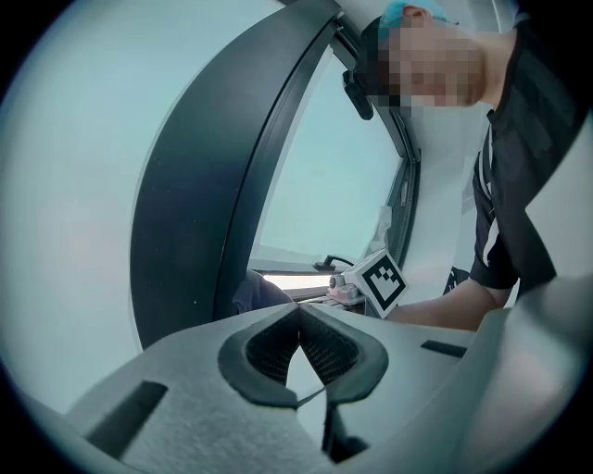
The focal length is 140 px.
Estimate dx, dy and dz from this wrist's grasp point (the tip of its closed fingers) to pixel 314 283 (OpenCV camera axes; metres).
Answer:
(0.055, 0.120, 0.369)

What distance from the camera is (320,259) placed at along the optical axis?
557 millimetres

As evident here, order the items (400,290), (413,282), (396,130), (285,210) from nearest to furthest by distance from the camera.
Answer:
(400,290)
(285,210)
(396,130)
(413,282)

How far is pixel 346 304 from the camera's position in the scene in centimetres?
15.2

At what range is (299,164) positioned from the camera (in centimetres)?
37.2

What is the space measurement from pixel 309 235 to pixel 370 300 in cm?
35.3

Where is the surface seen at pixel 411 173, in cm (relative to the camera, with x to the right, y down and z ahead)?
(69.2, -37.3, 66.1)

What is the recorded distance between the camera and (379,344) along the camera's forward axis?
5.0 cm

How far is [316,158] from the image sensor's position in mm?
396

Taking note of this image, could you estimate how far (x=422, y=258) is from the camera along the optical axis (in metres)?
0.597

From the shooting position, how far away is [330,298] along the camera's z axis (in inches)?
7.57

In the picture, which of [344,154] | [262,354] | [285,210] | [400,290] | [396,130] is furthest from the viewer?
[396,130]

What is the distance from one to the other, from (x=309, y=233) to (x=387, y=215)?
1.766 ft

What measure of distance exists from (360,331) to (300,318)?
0.047m

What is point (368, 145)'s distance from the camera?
0.514 m

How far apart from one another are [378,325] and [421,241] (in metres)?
0.844

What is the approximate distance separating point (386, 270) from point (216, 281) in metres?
0.200

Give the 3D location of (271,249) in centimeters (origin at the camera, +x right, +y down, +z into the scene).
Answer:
(-7.4, 4.3, 41.0)

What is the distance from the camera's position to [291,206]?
1.326 feet

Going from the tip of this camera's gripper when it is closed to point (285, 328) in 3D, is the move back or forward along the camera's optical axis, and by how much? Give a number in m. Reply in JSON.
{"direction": "back", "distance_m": 0.026}

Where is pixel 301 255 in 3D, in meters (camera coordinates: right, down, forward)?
(0.017, 0.070, 0.490)

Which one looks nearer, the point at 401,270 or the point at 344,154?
the point at 344,154

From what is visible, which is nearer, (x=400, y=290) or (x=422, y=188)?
(x=400, y=290)

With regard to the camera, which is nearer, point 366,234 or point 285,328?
point 285,328

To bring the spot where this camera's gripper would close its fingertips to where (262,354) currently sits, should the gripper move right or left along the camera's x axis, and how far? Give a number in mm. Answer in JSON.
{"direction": "left", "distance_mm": 27}

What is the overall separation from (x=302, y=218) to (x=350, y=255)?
40.1 centimetres

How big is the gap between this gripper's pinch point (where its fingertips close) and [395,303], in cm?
11.9
